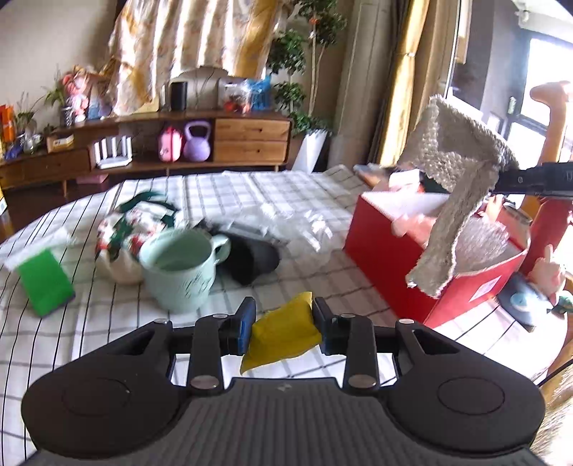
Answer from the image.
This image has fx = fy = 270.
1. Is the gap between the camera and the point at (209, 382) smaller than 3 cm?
No
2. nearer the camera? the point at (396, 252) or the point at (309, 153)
point at (396, 252)
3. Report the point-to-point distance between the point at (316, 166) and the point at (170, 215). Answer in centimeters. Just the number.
183.8
